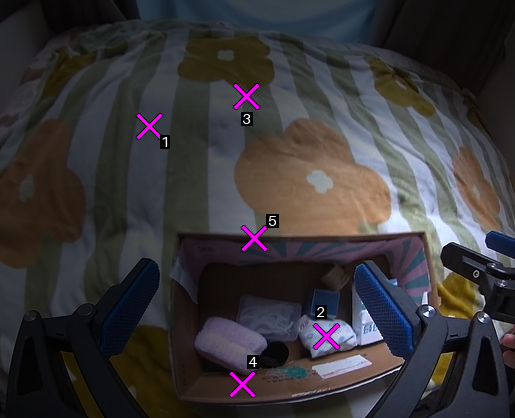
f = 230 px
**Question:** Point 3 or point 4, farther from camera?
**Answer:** point 3

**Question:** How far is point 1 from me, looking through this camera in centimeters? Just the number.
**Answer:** 37

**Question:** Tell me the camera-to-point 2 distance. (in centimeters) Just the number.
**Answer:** 25

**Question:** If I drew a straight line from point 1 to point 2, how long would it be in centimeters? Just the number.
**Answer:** 43

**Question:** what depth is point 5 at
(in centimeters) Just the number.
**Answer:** 23

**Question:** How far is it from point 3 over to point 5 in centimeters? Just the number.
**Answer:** 35

